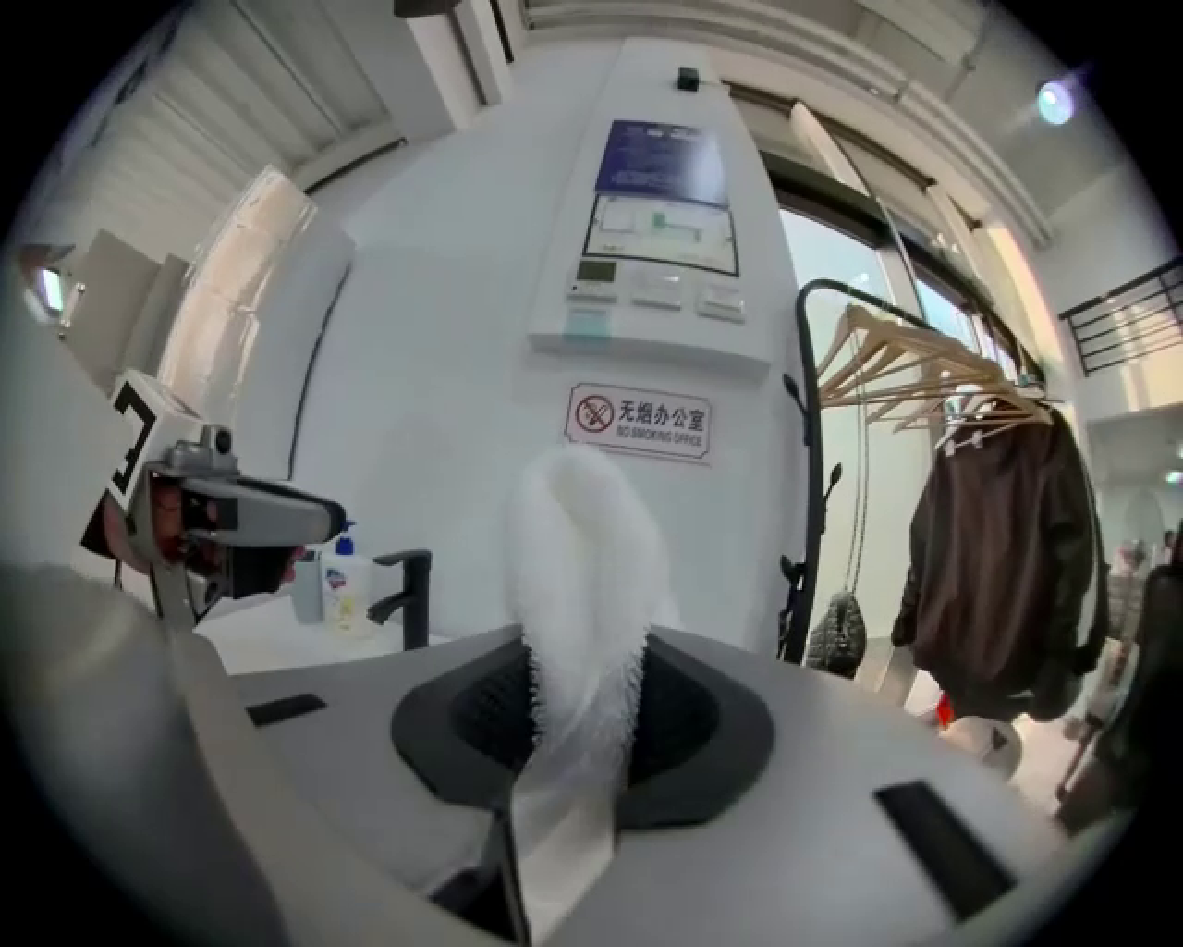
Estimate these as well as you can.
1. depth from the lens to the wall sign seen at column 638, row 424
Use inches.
Its depth is about 18.2 inches.
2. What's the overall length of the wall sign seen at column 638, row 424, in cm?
It comes to about 24.8 centimetres.
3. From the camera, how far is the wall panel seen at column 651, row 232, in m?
It's 0.433 metres away.
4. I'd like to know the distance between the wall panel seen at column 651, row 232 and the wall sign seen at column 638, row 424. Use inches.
Close to 15.5 inches.
